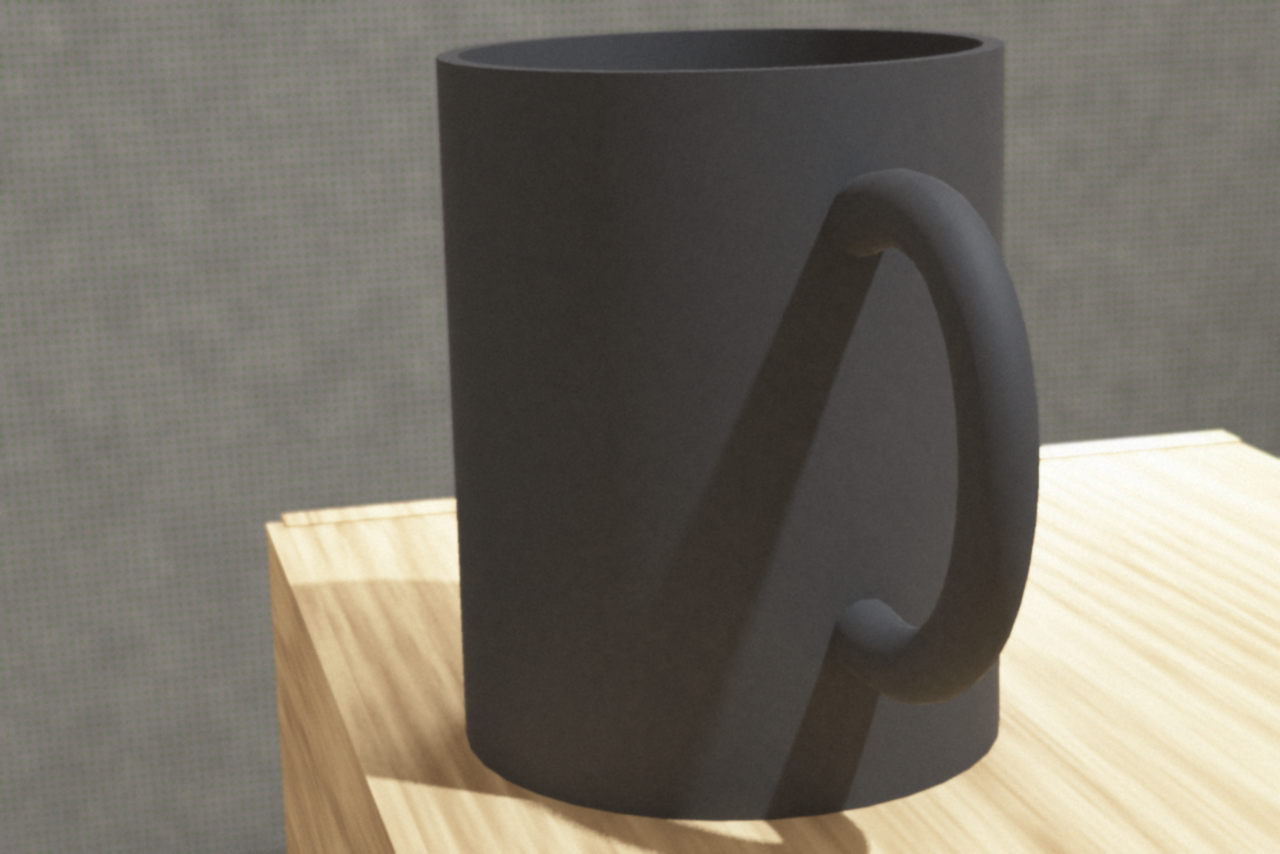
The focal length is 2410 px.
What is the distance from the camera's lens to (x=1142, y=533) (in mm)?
459

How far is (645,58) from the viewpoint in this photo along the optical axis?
0.38 meters

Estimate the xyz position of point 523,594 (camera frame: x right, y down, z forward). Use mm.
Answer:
(-16, 23, 332)

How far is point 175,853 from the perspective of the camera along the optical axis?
292.5 cm

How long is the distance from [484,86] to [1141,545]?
18.7 cm

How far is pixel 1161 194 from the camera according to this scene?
3063mm

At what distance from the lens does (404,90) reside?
2.80 meters

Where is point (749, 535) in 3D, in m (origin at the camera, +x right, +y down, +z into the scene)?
(0.014, 0.014, 0.317)

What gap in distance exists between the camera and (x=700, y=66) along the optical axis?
38.0 cm

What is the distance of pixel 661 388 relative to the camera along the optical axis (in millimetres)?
314

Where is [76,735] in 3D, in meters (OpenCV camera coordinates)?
(-0.669, 0.366, 2.864)

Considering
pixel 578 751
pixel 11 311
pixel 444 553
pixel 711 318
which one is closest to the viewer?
pixel 711 318

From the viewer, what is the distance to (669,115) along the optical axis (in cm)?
30.6

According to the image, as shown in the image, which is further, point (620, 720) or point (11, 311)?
point (11, 311)

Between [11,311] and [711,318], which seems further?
[11,311]

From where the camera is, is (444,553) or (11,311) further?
(11,311)

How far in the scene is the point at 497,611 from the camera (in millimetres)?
338

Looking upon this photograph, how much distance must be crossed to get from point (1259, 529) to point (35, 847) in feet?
8.55

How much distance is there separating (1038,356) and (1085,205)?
0.653 feet

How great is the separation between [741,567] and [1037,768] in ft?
0.19

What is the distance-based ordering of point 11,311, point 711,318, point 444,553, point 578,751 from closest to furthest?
point 711,318, point 578,751, point 444,553, point 11,311

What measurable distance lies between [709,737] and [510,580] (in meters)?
0.04

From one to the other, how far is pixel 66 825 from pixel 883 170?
271.9cm
